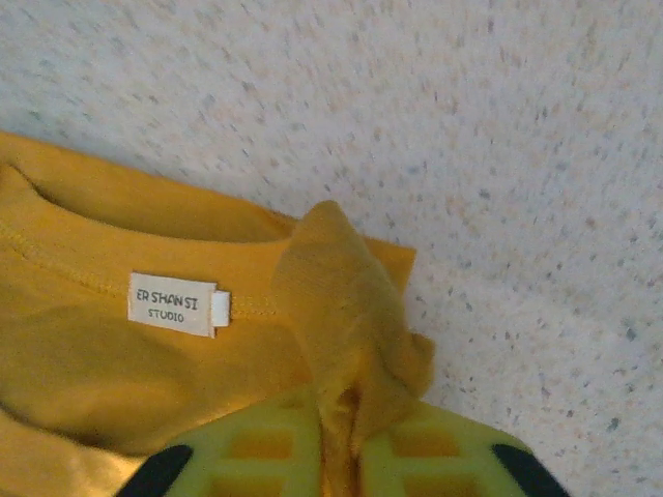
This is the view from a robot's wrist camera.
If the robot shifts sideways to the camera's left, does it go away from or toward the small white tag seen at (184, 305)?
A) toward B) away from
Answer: A
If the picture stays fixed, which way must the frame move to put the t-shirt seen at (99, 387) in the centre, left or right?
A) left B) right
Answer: A
